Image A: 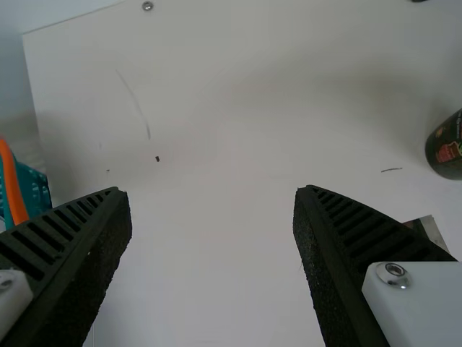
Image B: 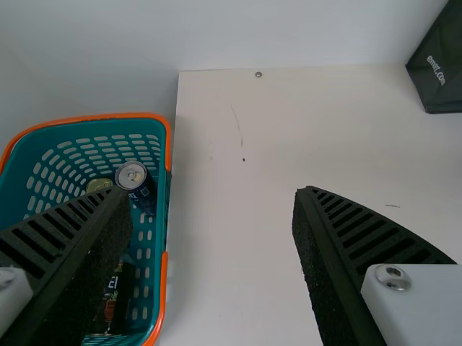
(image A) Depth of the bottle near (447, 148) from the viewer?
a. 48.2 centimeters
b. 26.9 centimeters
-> b. 26.9 centimeters
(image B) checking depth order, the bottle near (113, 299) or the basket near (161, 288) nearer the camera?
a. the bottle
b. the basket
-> b. the basket
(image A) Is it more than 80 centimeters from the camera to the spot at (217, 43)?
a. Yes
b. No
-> b. No
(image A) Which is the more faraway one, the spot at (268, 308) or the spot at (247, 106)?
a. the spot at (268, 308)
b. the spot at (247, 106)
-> b. the spot at (247, 106)
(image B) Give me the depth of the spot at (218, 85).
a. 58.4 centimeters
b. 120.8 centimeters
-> a. 58.4 centimeters
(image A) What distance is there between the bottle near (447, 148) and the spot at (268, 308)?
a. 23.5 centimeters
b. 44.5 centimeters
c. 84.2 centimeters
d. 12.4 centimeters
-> a. 23.5 centimeters
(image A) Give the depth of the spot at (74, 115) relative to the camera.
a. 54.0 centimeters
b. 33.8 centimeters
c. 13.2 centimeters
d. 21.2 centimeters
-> b. 33.8 centimeters
